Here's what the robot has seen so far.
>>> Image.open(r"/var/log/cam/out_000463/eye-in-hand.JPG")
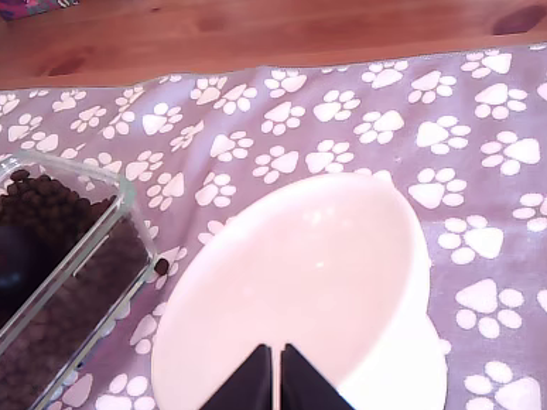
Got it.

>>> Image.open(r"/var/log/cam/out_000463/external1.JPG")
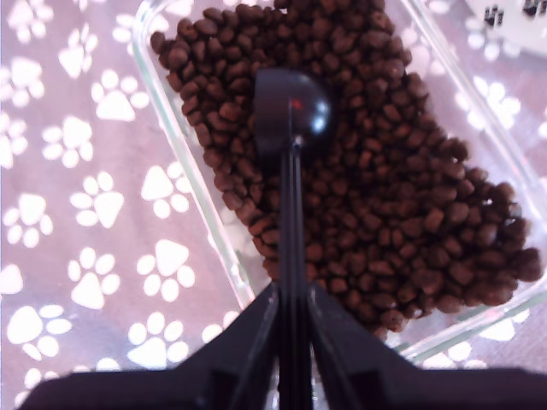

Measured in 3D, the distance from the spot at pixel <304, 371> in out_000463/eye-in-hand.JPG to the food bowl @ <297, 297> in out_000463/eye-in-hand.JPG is 14.8 centimetres.
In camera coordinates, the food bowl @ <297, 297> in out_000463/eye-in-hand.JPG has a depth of 26.1 centimetres.
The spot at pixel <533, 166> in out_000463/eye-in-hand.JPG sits 35.7 centimetres from the camera.
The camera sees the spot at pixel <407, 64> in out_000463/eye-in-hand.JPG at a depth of 45.5 centimetres.
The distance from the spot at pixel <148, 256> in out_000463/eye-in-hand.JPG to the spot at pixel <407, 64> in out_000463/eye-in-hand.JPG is 22.5 centimetres.
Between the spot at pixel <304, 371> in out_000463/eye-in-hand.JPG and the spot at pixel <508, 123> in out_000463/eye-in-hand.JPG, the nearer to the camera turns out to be the spot at pixel <304, 371> in out_000463/eye-in-hand.JPG.
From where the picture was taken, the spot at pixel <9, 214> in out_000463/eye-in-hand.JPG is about 40.1 centimetres away.
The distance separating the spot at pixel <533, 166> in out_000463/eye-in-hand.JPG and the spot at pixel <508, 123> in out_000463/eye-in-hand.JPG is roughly 3.9 centimetres.
